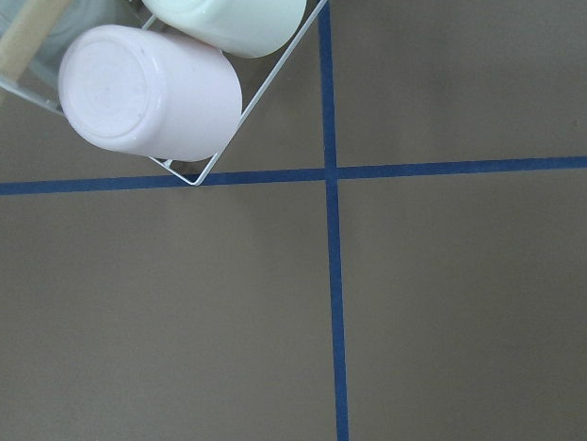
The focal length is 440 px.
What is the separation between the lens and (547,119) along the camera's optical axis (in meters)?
0.364

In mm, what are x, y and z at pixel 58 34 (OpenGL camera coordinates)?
(-113, 90, -211)

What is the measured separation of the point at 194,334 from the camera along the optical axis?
1.229 feet

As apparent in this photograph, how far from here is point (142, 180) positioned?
0.370 metres

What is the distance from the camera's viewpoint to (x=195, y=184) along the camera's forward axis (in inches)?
14.11

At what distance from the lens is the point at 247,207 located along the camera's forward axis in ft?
1.214

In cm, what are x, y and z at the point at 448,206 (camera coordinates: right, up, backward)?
(13.1, 1.1, -36.8)

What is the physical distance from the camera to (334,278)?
0.371m

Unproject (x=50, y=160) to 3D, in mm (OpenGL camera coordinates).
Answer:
(-205, 50, -371)

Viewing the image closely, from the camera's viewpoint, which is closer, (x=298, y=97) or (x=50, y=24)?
(x=50, y=24)

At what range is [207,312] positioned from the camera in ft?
1.226

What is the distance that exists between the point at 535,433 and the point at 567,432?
0.028 metres

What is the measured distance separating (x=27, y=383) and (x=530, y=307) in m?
0.438

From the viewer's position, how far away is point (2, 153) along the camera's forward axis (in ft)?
1.217

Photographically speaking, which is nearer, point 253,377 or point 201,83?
point 201,83

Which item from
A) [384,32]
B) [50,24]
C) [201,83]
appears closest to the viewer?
[50,24]

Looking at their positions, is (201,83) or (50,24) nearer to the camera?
(50,24)

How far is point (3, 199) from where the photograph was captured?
14.64 inches

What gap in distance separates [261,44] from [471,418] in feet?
1.129

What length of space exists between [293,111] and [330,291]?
0.155 metres

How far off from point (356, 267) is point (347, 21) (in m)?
0.204

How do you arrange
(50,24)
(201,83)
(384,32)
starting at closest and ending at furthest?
(50,24)
(201,83)
(384,32)

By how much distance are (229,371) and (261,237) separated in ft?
0.389
